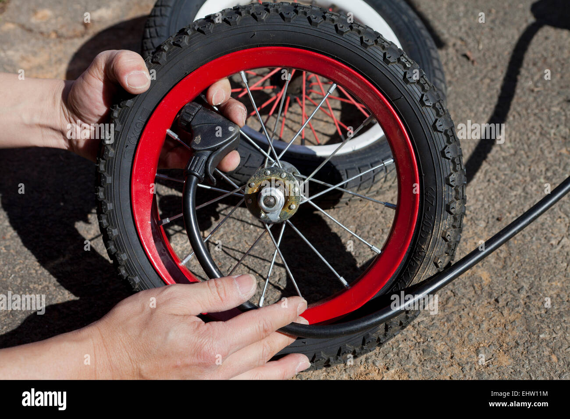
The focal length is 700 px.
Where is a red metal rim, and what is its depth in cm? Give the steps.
Pixel: (283, 60)
Edge pixels: (142, 133), (418, 204)
Size in the image = √((418 - 142)² + (204 - 133)²) = 285 px
Actual size ≈ 25.1 cm
Distance from the camera = focal length · actual size / size in the image = 700 · 25.1 / 285 = 61.6 cm
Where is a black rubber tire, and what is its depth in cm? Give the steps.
Pixel: (347, 52)
Edge pixels: (125, 100), (464, 189)
Size in the image = √((464 - 125)² + (189 - 100)²) = 350 px
Actual size ≈ 30.0 cm
Distance from the camera = focal length · actual size / size in the image = 700 · 30.0 / 350 = 60.0 cm
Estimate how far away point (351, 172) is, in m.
0.723
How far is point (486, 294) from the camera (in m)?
0.688
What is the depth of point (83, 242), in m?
0.732
